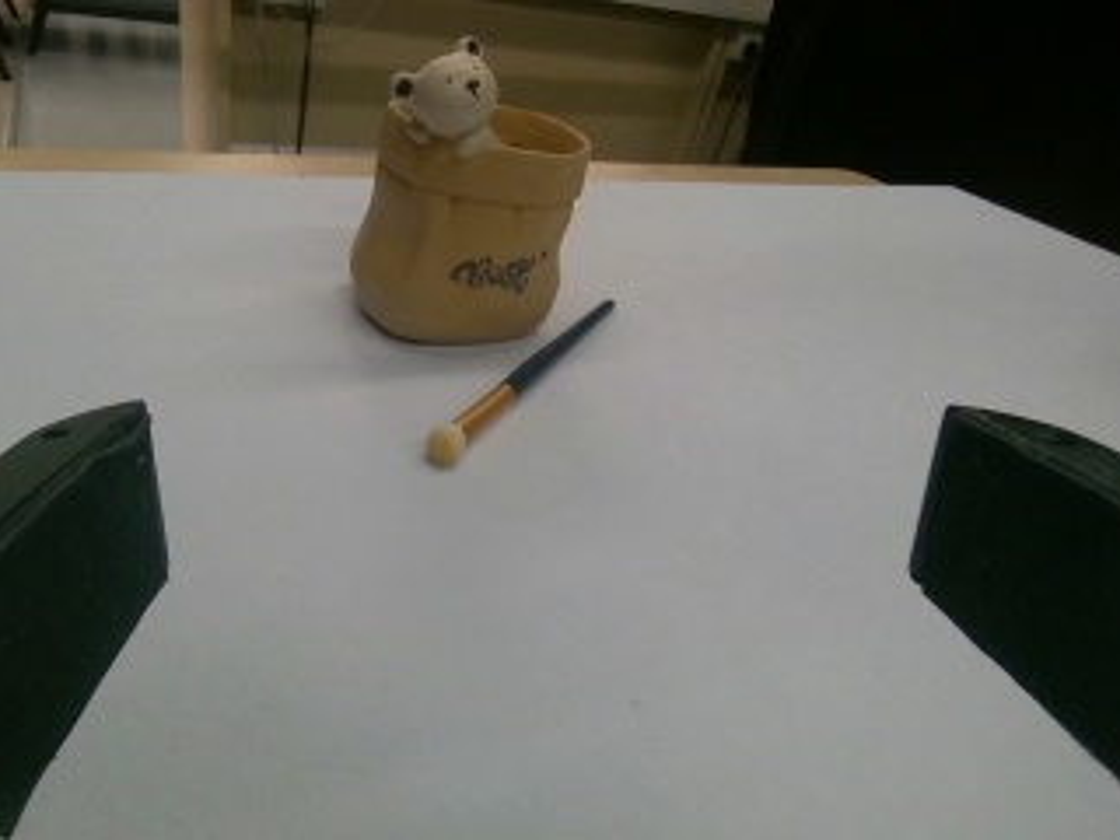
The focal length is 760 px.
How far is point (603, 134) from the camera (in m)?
1.883
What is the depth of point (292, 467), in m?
0.223
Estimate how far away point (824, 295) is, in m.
0.410
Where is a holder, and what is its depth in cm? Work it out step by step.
Position in the image: (470, 225)
Edge pixels: (374, 202), (561, 248)
Apparent size = sqrt((561 - 374)^2 + (248 - 202)^2) = 193 px
True size: about 7.2 cm
Depth = focal length * true size / apparent size = 760 * 7.2 / 193 = 28.4 cm
